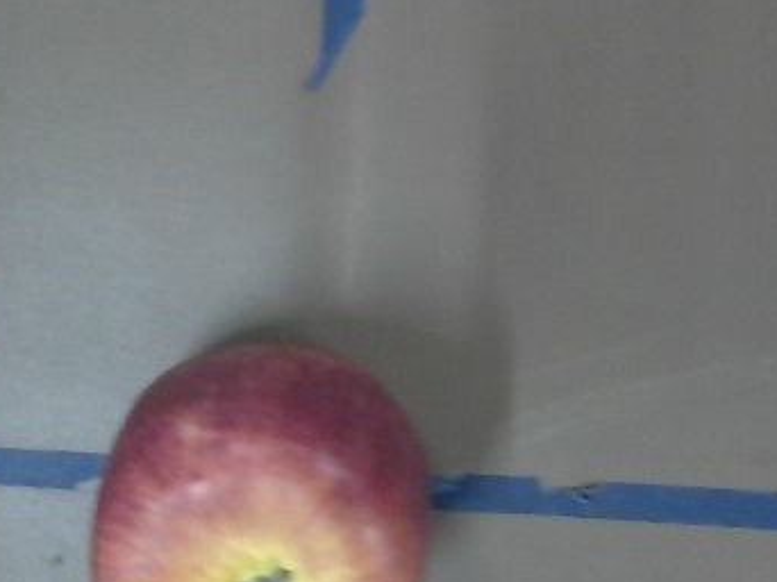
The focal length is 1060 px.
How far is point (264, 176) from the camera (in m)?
0.259
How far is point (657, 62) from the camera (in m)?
0.251
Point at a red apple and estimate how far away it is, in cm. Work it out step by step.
Position in the image: (262, 521)
Edge pixels: (94, 527), (428, 527)
Span in the image = 428 - 94 = 334 px
Real span ~ 7.1 cm
Depth = focal length * real span / span in the image = 1060 * 7.1 / 334 = 22.5 cm
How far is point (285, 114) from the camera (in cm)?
25.7
